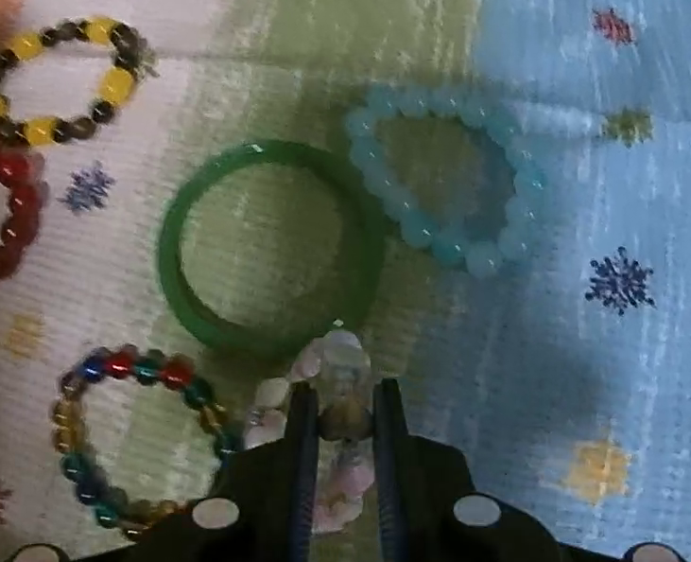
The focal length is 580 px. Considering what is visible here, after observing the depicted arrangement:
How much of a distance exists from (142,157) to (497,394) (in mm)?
150

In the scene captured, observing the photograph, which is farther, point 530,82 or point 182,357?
point 530,82

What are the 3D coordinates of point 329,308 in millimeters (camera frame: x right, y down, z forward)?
(-5, 9, 181)

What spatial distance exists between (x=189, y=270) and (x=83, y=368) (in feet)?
0.16

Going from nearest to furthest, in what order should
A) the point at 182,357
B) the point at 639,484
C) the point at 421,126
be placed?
the point at 639,484
the point at 182,357
the point at 421,126

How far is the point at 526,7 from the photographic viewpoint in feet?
0.70

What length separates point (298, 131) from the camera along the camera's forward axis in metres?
0.20

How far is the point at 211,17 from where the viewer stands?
22.6 cm

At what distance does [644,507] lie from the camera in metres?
0.15

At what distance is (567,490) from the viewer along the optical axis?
6.09 inches

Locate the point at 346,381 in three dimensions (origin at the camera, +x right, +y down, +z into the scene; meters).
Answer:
(0.000, 0.023, 0.131)

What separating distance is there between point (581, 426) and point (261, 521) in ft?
0.39

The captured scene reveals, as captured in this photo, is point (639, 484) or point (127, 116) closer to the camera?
point (639, 484)

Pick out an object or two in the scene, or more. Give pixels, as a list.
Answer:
- light blue bead bracelet [442,189]
- pale pink charm bracelet [337,360]

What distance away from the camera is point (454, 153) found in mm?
195

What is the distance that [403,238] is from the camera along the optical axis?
186mm

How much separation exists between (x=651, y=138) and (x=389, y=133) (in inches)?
3.87

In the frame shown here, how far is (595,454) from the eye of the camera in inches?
6.19
